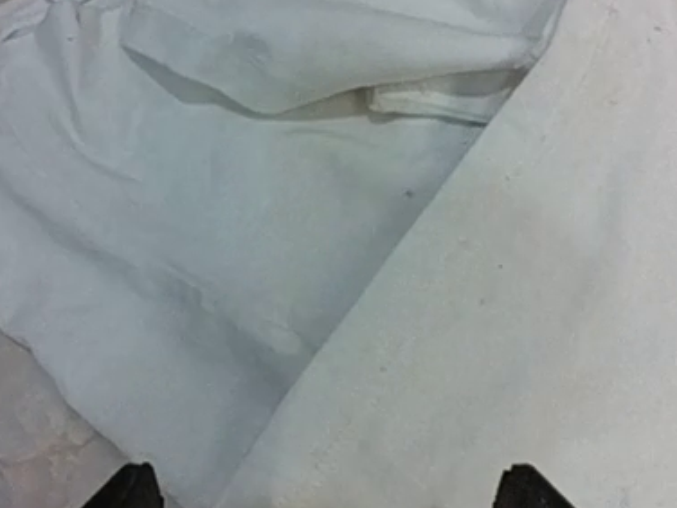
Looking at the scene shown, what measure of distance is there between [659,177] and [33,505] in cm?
25.0

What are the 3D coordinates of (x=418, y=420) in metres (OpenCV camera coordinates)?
(0.023, 0.047, 0.168)

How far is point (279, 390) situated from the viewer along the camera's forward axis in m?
0.190

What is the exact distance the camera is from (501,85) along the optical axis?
211mm

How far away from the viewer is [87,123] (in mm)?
217

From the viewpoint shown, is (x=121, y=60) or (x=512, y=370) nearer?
(x=512, y=370)

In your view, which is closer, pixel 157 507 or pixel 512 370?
pixel 157 507

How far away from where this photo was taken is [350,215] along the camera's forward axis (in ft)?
0.672

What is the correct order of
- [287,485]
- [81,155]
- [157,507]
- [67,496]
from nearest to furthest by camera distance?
1. [157,507]
2. [287,485]
3. [67,496]
4. [81,155]

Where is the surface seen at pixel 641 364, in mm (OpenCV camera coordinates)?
(99, 38, 184)

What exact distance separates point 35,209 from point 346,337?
12.3cm

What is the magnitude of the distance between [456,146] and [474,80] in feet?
0.083

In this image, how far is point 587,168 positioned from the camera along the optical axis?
0.644 feet

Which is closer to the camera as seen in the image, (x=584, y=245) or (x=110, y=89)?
(x=584, y=245)

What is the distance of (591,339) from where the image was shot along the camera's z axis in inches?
7.26

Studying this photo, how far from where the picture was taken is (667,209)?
7.74 inches

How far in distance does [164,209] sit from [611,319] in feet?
0.510

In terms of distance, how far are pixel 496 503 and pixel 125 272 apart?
145 mm

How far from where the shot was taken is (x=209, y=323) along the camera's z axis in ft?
0.632

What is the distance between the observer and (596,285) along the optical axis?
7.49 inches

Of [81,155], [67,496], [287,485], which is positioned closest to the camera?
[287,485]

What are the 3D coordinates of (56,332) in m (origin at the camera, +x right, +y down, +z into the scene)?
(-0.097, 0.029, 0.196)

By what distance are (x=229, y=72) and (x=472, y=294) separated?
114mm
